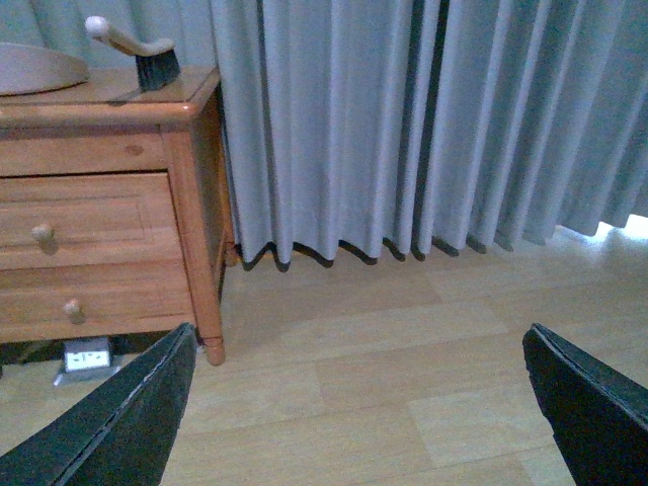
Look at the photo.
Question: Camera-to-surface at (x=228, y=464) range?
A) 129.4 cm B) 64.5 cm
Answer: B) 64.5 cm

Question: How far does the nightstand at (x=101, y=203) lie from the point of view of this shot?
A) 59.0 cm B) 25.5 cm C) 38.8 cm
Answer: A) 59.0 cm

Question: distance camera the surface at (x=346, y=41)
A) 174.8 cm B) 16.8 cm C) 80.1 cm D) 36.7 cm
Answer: C) 80.1 cm

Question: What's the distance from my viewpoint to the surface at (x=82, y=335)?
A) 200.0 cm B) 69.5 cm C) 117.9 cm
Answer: B) 69.5 cm

